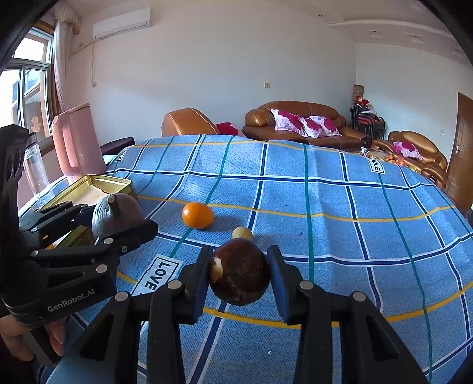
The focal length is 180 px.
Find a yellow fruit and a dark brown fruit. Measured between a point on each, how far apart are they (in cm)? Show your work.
Yellow fruit: pixel (197, 216), depth ≈ 22.1 cm
Dark brown fruit: pixel (239, 265), depth ≈ 9.5 cm
Gap across the image ≈ 5.4 cm
Depth gap = 22.1 - 9.5 = 12.6 cm
Distance = √(gap across the image² + depth gap²) = √(5.4² + 12.6²) = 13.7 cm
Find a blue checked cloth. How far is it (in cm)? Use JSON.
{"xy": [386, 236], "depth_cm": 19.0}
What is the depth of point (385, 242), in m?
0.183
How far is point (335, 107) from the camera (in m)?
2.989
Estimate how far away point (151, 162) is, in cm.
38.2
